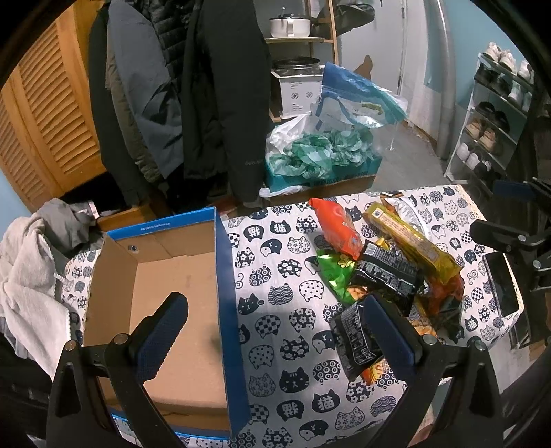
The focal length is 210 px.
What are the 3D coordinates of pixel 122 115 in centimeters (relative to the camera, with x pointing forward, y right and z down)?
(37.4, -38.8, -30.0)

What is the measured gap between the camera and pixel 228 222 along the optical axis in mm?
432

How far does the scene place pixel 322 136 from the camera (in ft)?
1.676

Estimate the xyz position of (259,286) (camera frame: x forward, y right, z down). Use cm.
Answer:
(33.6, -2.3, 8.9)

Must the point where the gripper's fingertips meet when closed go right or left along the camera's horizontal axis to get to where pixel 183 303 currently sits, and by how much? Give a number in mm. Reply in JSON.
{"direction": "left", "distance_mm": 47}

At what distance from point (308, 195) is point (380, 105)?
315mm

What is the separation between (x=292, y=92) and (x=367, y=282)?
65.9cm

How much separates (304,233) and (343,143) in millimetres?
273

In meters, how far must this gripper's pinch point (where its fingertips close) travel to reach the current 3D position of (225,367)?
0.125

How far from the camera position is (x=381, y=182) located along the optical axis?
3.350 ft

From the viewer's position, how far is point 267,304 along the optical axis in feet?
1.032

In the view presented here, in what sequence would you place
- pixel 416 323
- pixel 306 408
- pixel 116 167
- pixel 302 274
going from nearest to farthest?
pixel 306 408, pixel 416 323, pixel 302 274, pixel 116 167

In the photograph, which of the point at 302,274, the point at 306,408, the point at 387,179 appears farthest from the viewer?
the point at 387,179

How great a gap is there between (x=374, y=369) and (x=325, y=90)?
0.569 metres

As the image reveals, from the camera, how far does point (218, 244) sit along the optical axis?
0.281 meters

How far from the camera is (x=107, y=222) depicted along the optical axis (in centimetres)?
73.8

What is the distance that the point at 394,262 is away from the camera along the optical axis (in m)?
0.270

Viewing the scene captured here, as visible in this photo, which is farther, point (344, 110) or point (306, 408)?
point (344, 110)

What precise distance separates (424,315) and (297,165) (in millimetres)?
424

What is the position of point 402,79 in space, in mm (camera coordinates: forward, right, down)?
(1183, 1080, -1287)

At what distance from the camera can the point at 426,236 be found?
32.0cm

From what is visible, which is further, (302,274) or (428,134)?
(428,134)

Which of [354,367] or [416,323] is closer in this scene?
[354,367]

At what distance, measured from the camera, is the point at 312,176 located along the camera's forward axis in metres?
0.480

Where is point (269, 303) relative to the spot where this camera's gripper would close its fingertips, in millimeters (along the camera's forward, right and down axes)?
(183, -7, 75)

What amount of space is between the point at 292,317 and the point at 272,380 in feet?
0.335

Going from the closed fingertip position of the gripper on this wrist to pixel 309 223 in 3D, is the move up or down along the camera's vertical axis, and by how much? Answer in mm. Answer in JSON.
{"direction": "up", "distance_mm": 53}
